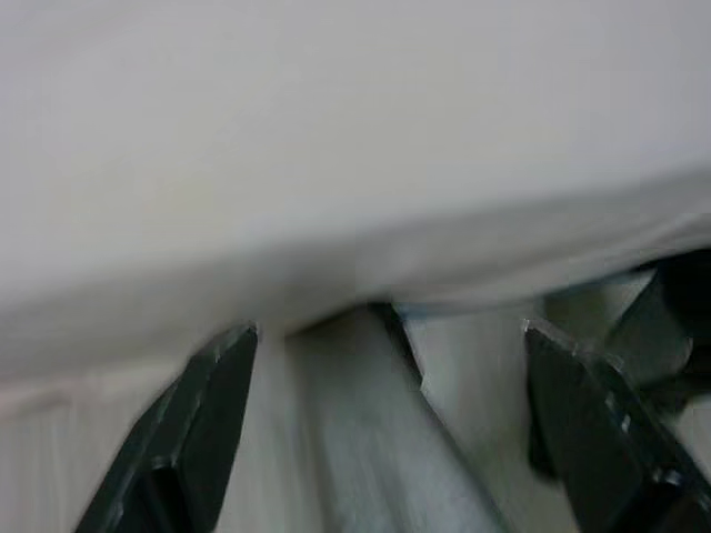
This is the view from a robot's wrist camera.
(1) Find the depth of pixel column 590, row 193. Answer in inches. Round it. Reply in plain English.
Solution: The distance from the camera to pixel column 590, row 193 is 7 inches.
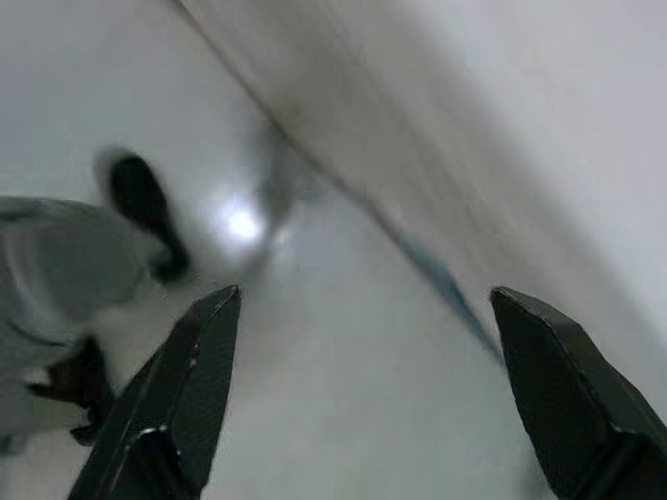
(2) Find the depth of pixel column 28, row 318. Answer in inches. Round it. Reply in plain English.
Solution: The distance from the camera to pixel column 28, row 318 is 9 inches.
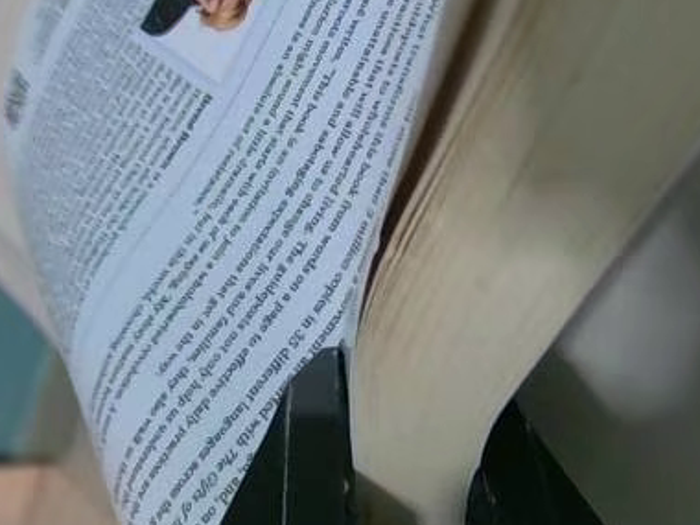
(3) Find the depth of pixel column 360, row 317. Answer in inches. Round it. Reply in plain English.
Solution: The distance from the camera to pixel column 360, row 317 is 3 inches.
